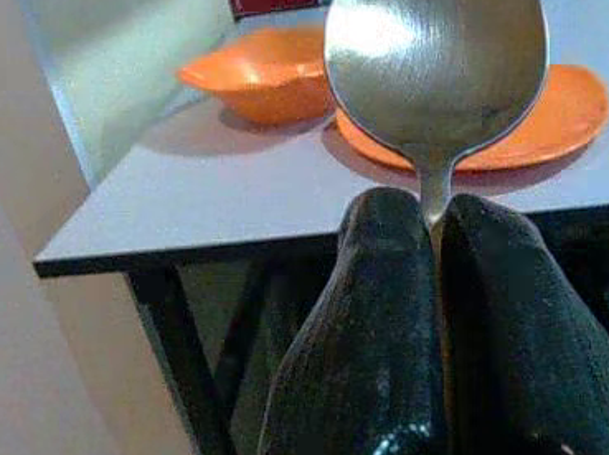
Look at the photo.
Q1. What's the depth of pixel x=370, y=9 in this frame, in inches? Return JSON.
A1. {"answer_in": 5.0}

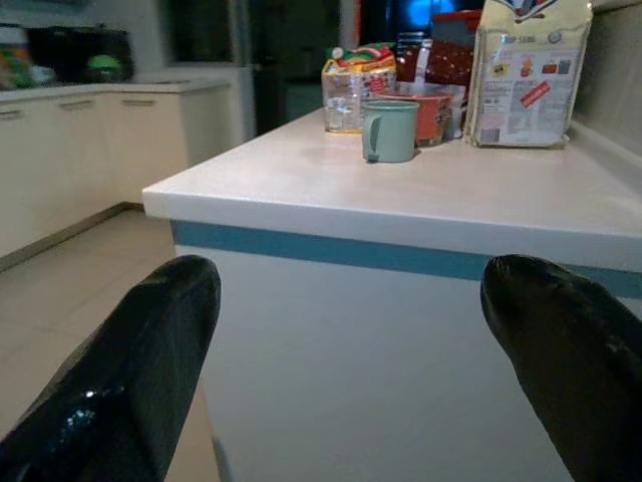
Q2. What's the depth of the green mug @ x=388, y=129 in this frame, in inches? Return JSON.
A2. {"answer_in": 21.9}

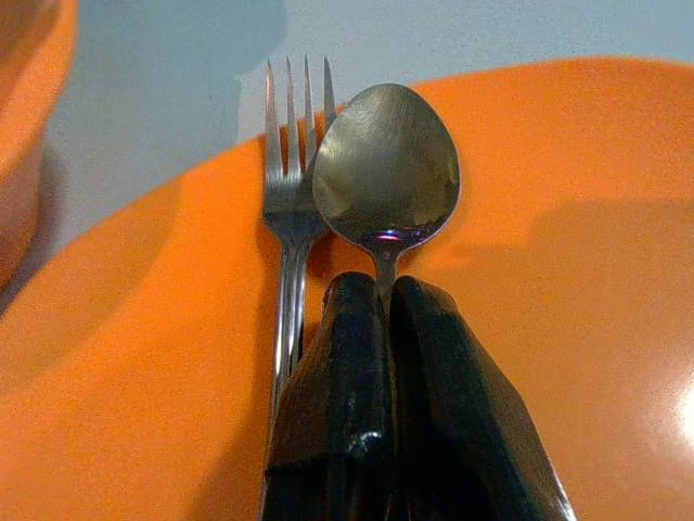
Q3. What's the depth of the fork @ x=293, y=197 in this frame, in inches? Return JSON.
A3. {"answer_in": 4.8}

